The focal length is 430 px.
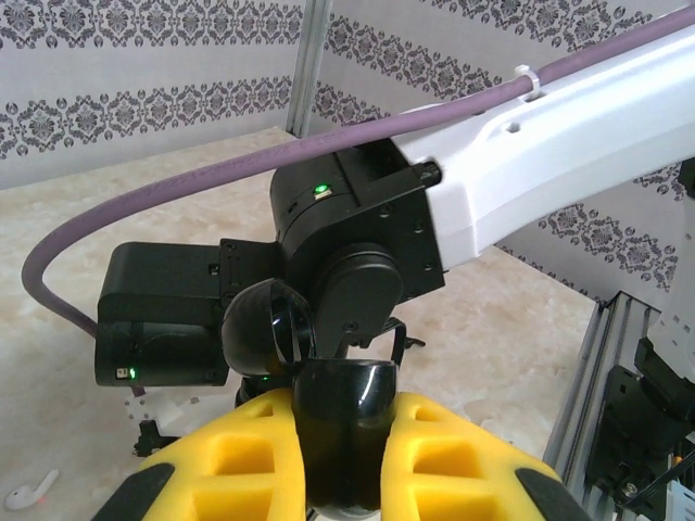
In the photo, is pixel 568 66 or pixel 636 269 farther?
pixel 636 269

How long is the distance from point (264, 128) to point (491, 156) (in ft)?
2.72

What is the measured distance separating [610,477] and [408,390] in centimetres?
21.3

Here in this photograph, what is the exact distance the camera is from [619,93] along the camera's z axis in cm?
16.5

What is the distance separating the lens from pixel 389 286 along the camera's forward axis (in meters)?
0.17

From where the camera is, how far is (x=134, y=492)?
0.186ft

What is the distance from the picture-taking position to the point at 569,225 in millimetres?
730

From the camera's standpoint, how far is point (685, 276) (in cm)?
32.3

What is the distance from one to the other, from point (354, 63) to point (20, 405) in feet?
2.56

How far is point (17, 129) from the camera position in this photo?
54.9 centimetres

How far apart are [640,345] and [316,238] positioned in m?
0.43

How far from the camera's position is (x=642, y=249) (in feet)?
2.23

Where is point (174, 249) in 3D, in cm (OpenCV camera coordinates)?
(-8.0, -0.7, 20.6)

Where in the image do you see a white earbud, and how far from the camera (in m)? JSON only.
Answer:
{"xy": [22, 497], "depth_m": 0.300}

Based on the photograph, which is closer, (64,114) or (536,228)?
(64,114)

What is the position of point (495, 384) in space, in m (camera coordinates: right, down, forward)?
(0.179, 0.139, 0.491)

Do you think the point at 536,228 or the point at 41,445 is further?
the point at 536,228

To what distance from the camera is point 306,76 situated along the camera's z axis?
2.984ft
